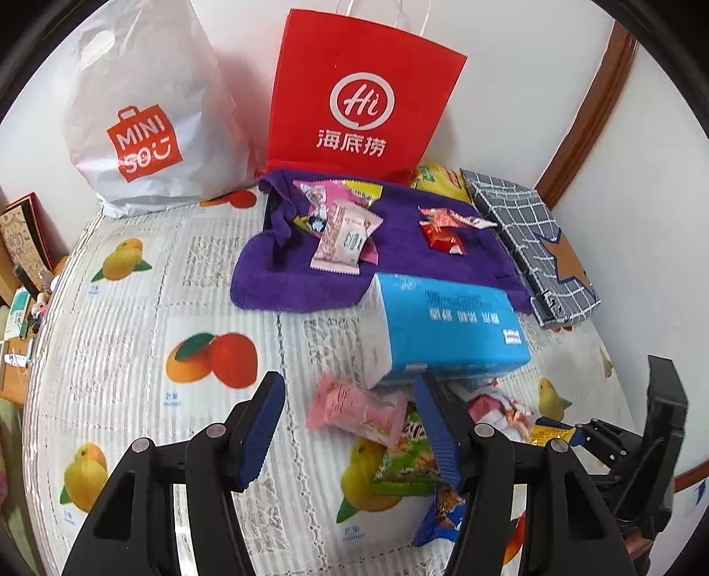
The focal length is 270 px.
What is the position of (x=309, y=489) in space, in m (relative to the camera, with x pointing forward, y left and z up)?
(0.165, 0.029, -0.132)

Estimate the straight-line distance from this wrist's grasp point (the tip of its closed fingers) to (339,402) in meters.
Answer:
0.07

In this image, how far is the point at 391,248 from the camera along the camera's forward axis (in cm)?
33.7

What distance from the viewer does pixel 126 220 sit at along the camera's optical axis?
0.872ft

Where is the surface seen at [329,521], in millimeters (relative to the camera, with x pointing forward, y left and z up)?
(151, 15, -152)

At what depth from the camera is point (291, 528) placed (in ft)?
0.47

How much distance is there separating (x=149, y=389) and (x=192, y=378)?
0.04m

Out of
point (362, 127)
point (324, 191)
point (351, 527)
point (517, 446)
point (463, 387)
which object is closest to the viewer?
point (517, 446)

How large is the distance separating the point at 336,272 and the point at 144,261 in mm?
223

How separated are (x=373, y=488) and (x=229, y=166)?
0.39 m

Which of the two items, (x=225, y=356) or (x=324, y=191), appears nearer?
(x=225, y=356)

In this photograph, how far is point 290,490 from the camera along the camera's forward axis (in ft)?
0.53

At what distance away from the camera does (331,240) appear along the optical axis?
0.27 m

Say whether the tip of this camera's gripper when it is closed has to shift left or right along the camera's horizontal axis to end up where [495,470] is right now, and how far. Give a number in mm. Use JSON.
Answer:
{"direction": "right", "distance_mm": 39}

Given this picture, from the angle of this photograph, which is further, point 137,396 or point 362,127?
point 362,127

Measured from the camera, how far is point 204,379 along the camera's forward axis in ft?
0.64

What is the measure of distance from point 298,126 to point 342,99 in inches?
2.67

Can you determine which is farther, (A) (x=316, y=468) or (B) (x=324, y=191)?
(B) (x=324, y=191)

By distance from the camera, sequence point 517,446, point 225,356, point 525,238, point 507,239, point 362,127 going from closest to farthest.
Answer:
point 517,446 < point 225,356 < point 362,127 < point 507,239 < point 525,238

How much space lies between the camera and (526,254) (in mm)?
346

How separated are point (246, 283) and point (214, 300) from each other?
0.04 m

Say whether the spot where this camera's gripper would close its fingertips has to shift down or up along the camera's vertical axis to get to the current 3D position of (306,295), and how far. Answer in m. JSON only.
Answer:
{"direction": "up", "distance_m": 0.046}

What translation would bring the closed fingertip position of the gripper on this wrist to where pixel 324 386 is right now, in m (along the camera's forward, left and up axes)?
(0.081, 0.020, -0.028)

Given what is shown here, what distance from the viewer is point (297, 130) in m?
0.30

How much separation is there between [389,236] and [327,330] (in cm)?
17.2

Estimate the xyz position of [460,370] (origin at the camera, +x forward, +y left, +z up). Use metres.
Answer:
(0.209, -0.092, -0.052)

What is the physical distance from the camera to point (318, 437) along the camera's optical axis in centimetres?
19.2
